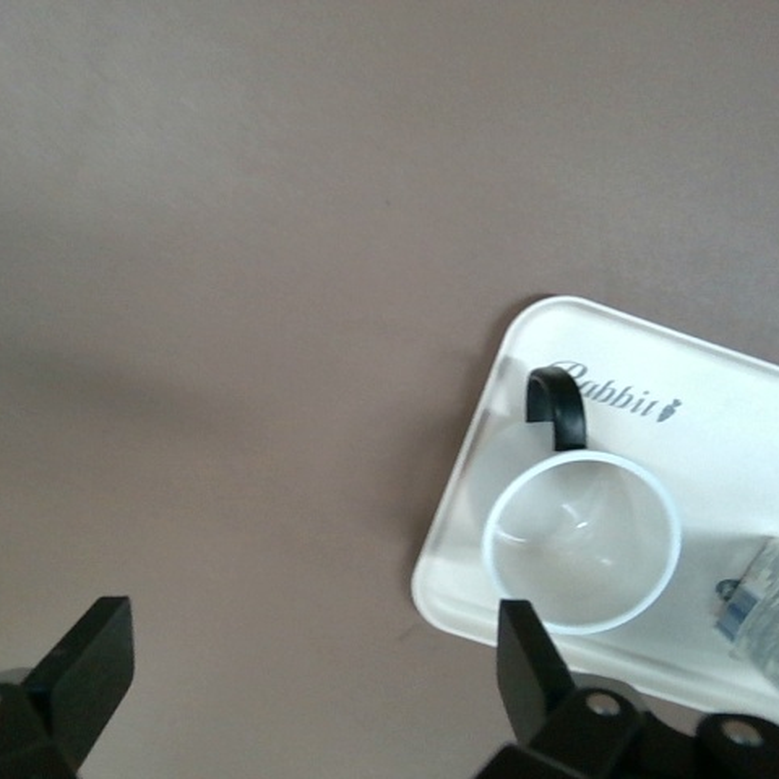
- Treated as a south-up map, would the cup lie to the south of the shiny black handle?
- No
- In a coordinate system for this image where y increases upward, would the cup get a lower y value than the shiny black handle?
- Yes
- Should someone push the cup leftward, as the camera sees it, to bring it within the gripper's reach?
- Yes
- Suppose a grasp at the current spot misses the shiny black handle. Seen from the camera, which side of the empty grasp is the shiny black handle on, right or left?
- Right
